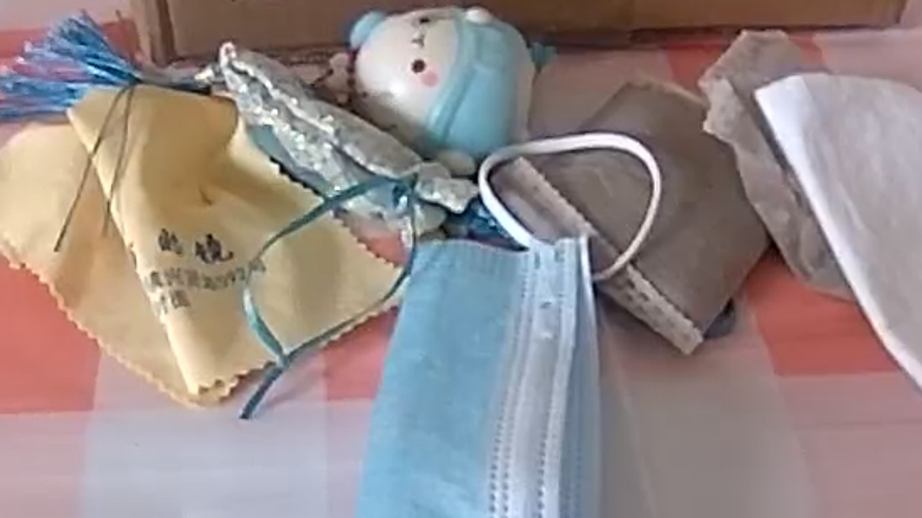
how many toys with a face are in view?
one
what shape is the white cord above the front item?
a rounded loop
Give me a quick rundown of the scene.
Small items are laid out on a red and white checked surface in front of a cardboard box. There's a yellow cloth with dark printing on the left, a blue and white face mask in front, and a round white and light blue toy behind it. A shiny silvery item with blue ribbon sits near the toy, with grey-brown and white pieces on the right.
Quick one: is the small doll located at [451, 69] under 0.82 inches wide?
no
